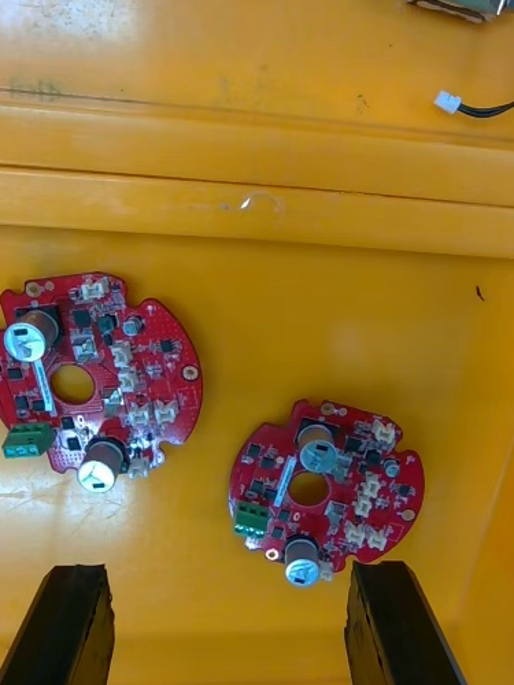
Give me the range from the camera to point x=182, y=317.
8.9 in
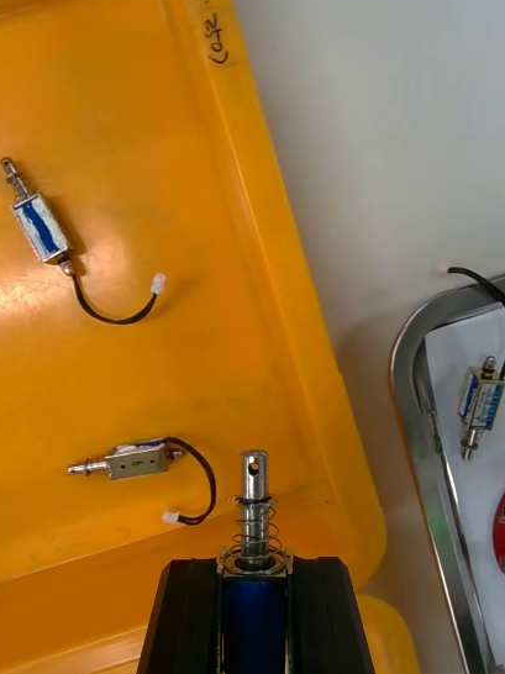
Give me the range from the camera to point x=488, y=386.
9.4 in
